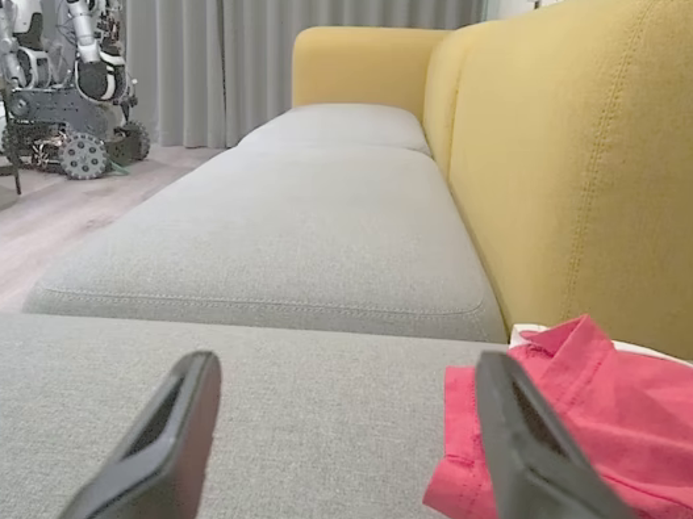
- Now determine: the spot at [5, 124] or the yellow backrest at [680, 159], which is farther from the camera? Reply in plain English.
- The spot at [5, 124] is more distant.
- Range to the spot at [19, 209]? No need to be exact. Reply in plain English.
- 233 centimetres from the camera.
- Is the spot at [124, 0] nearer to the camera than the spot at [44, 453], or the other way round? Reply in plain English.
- Closer: the spot at [44, 453]
